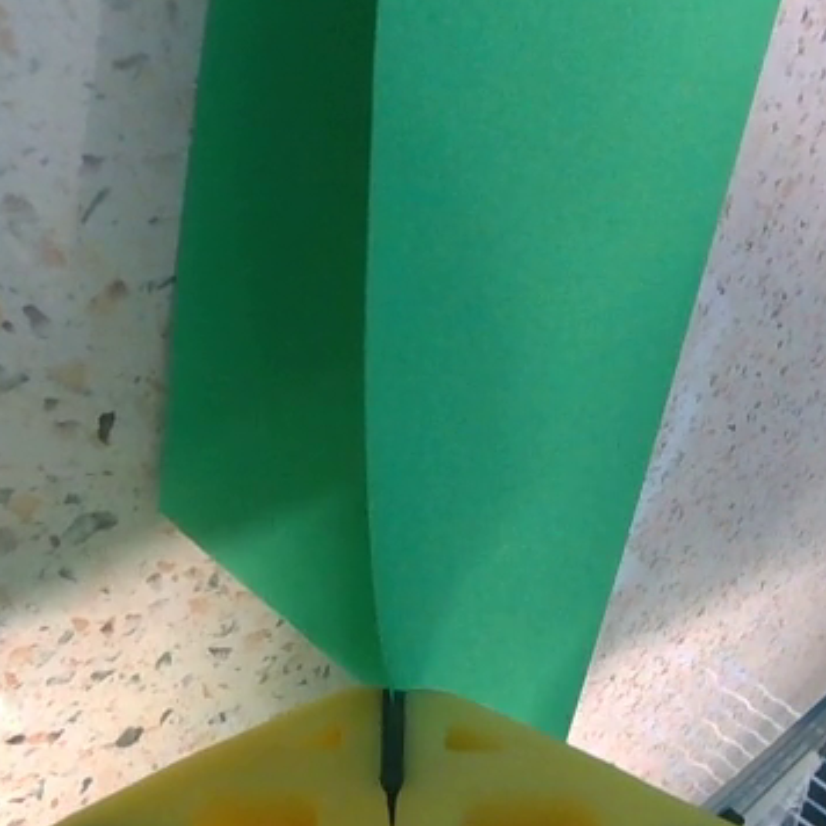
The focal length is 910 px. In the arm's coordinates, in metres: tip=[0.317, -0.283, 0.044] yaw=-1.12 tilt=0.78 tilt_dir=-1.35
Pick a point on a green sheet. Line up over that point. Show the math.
Green sheet: pixel (500, 56)
Where the gripper would land: (210, 565)
Error right in the picture: about 0.034 m
Error up in the picture: about 0.058 m
Picture right, in the arm's axes = (cos(yaw), sin(yaw)) = (cos(-1.12), sin(-1.12)) = (0.436, -0.900)
Picture up, in the arm's axes = (-sin(yaw), cos(yaw)) = (0.900, 0.436)
Move = error right * picture right + error up * picture up = 0.034 * (0.436, -0.900) + 0.058 * (0.900, 0.436) = (0.067, -0.005) m
New position = tip + move = (0.317, -0.283) + (0.067, -0.005) = (0.384, -0.288) m
Distance to move = sqrt(0.067^2 + (-0.005)^2) = 0.067 m
Lined up before the move (within 0.02 m)? 0.067 >= 0.02, so no
